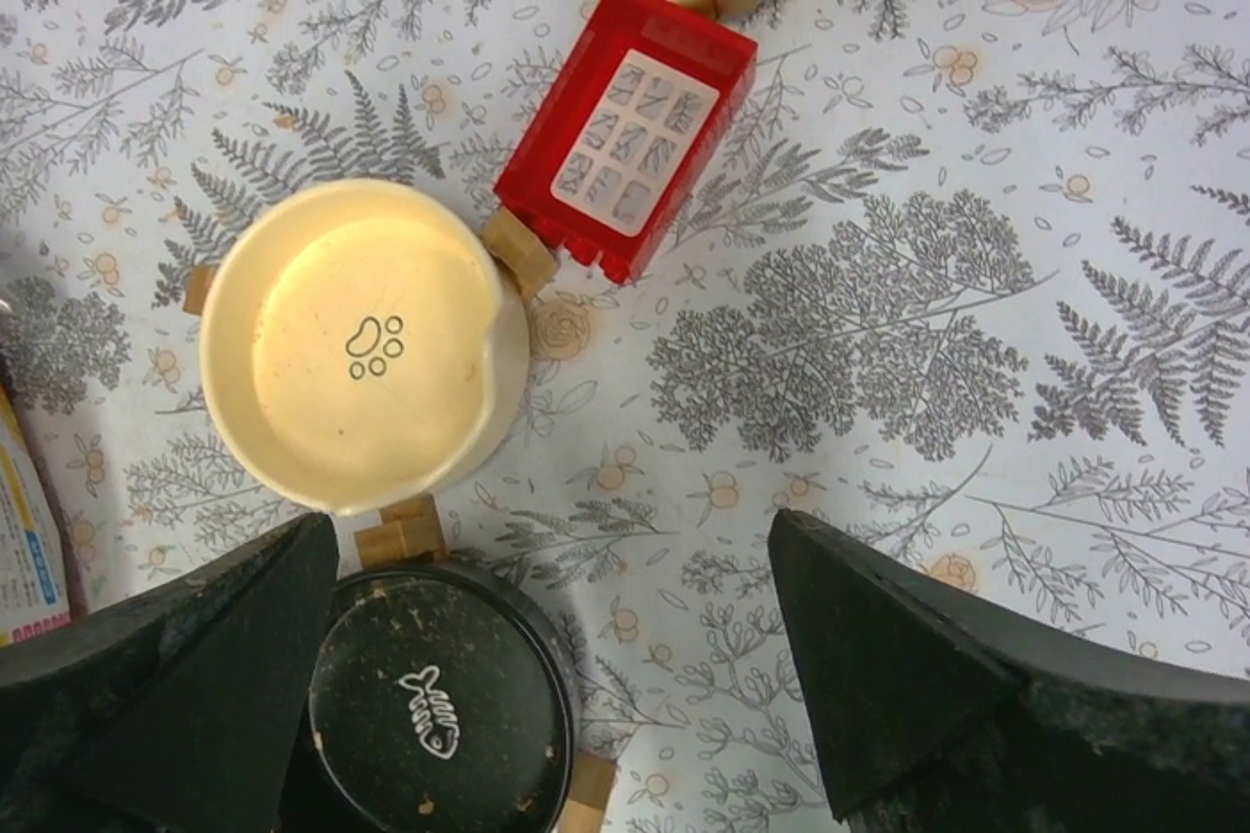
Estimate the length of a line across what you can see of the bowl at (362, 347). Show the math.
Real size ≈ 12.9 cm
Edges: (267, 213), (447, 483)
Size in pixels = √((447 − 267)² + (483 − 213)²) = 324 px
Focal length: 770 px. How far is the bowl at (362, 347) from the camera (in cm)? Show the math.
Depth = focal length × real size / size in pixels = 770 × 12.9 / 324 = 30.7 cm
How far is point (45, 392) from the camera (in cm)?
38.1
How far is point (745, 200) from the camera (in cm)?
32.0
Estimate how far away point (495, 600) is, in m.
0.28
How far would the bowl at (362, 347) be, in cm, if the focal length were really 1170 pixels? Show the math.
Depth = focal length × real size / size in pixels = 1170 × 12.9 / 324 = 46.6 cm
